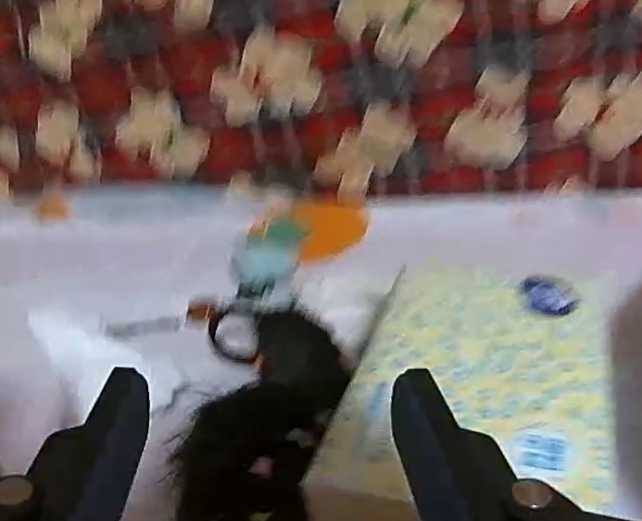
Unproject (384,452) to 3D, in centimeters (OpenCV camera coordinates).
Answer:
(2.0, 5.7, 16.2)

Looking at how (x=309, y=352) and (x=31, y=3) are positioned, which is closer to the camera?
(x=309, y=352)

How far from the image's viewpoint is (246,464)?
0.572ft

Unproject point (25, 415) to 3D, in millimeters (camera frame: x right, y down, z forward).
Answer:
(-159, 87, 273)

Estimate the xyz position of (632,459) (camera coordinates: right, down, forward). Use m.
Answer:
(0.130, 0.083, 0.201)

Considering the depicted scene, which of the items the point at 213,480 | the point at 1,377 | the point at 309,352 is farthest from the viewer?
the point at 1,377

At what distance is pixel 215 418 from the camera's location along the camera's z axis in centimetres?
19.2

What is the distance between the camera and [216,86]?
1.274 ft

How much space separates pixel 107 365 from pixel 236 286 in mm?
114

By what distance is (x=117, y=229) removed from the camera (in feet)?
1.51

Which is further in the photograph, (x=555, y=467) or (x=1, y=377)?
(x=1, y=377)

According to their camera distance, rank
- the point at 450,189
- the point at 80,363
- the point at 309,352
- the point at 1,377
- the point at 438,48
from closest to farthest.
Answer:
1. the point at 309,352
2. the point at 80,363
3. the point at 1,377
4. the point at 438,48
5. the point at 450,189

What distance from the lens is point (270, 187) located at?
44.1 centimetres

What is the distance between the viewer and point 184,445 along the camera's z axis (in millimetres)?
185

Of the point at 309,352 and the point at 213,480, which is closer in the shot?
the point at 213,480

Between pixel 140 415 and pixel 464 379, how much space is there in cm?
11.1

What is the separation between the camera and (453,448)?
0.310 feet

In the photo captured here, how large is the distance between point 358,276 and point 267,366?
13.9 centimetres

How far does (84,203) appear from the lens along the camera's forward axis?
0.48 meters

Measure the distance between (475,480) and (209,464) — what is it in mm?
115

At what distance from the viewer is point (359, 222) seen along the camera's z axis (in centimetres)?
41.3

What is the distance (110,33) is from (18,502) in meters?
0.38
